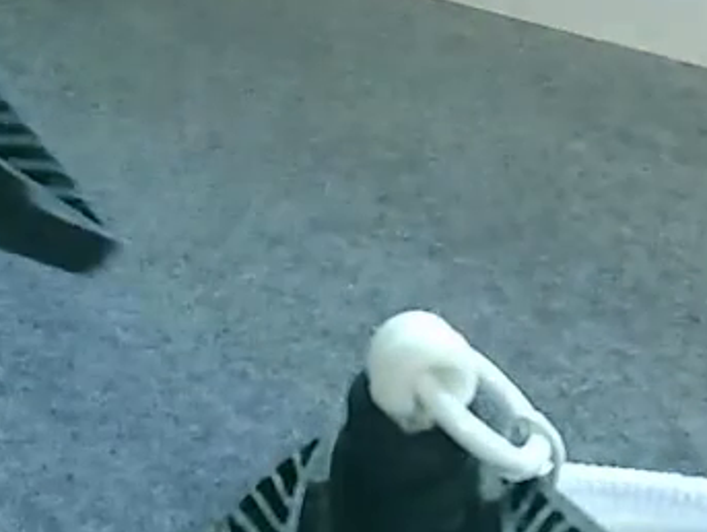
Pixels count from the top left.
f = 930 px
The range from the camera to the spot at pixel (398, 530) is 114mm.
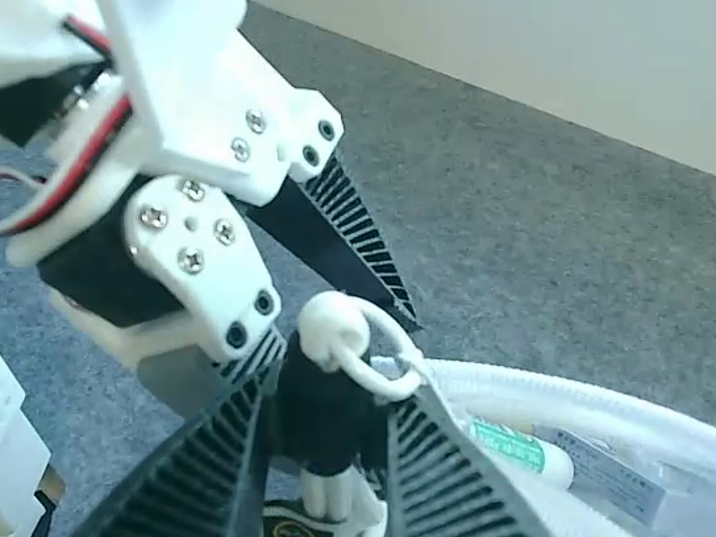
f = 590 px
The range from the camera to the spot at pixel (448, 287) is 397mm.
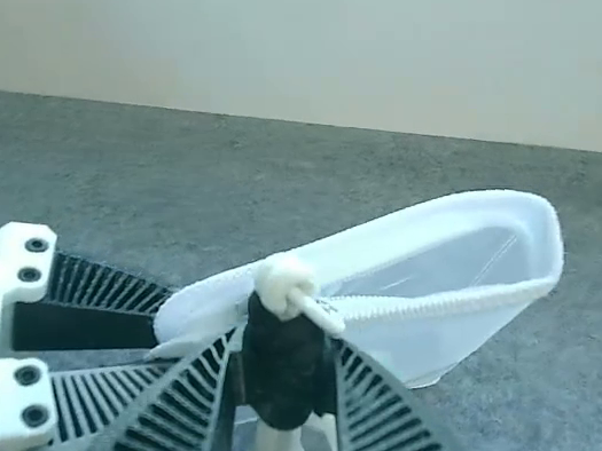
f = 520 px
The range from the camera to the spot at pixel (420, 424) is 88mm.
